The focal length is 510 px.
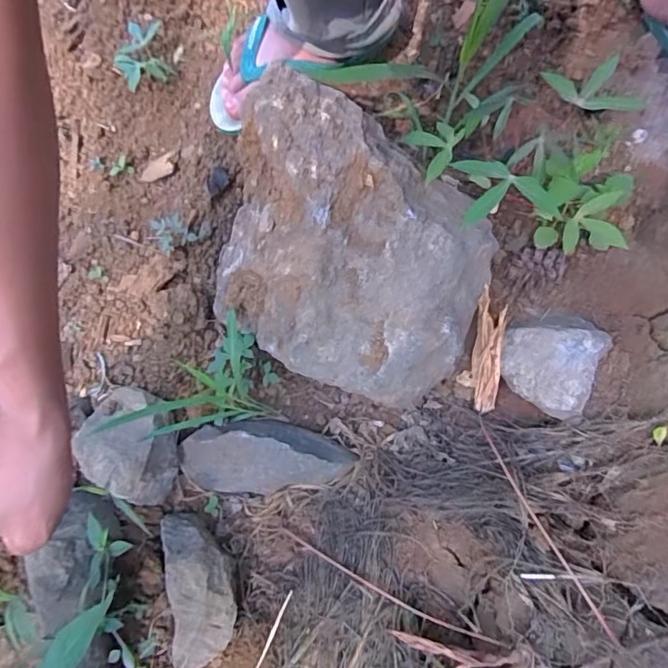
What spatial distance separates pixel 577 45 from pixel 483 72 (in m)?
0.201

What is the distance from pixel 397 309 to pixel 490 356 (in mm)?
131

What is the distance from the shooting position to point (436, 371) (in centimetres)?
47.8

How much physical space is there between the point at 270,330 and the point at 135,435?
0.180 metres

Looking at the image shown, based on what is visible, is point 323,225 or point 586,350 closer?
point 323,225

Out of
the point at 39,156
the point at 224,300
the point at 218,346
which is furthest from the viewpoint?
the point at 218,346

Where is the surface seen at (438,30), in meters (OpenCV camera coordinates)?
(0.133, -0.384, 0.665)

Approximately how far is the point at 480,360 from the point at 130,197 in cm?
44.3

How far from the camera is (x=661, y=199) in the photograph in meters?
0.568

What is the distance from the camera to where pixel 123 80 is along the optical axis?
2.030ft

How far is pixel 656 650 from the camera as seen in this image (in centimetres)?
37.3

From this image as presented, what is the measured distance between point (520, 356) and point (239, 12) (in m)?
0.534

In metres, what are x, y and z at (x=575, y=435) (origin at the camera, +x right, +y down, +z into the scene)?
(0.224, 0.094, 0.480)

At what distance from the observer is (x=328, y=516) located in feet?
1.746

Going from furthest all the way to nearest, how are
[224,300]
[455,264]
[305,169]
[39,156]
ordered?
[224,300] > [455,264] > [305,169] > [39,156]

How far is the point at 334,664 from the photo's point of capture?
18.59 inches

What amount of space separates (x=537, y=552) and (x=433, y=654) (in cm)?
12.8

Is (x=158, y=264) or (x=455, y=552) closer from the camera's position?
(x=455, y=552)

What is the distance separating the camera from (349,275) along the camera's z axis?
44.7cm

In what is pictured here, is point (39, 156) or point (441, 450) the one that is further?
point (441, 450)

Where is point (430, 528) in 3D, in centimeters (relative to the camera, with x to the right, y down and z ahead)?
(9.7, 19.4, 51.0)

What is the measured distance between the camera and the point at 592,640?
1.262 feet

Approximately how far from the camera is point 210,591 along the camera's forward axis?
463 mm
